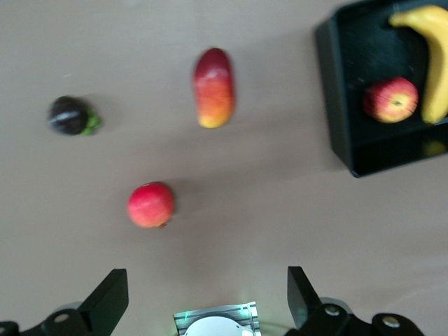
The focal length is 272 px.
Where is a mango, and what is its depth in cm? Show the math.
Position in the image: (213, 87)
Endpoints: (208, 49), (219, 126)
Apparent span = √((219 - 208)² + (126 - 49)²) = 78 px
Physical span ≈ 11.4 cm
Distance from the camera = focal length · physical span / apparent span = 272 · 11.4 / 78 = 39.8 cm
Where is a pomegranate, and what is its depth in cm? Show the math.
Position in the image: (150, 204)
Endpoints: (127, 209), (174, 201)
Apparent span = √((174 - 127)² + (209 - 201)²) = 48 px
Physical span ≈ 8.2 cm
Distance from the camera = focal length · physical span / apparent span = 272 · 8.2 / 48 = 46.5 cm
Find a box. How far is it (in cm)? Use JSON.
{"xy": [336, 105], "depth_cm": 41.1}
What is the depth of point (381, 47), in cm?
44.3
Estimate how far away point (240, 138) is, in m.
0.49
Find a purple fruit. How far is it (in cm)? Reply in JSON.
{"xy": [68, 114], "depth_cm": 41.1}
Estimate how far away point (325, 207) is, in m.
0.55
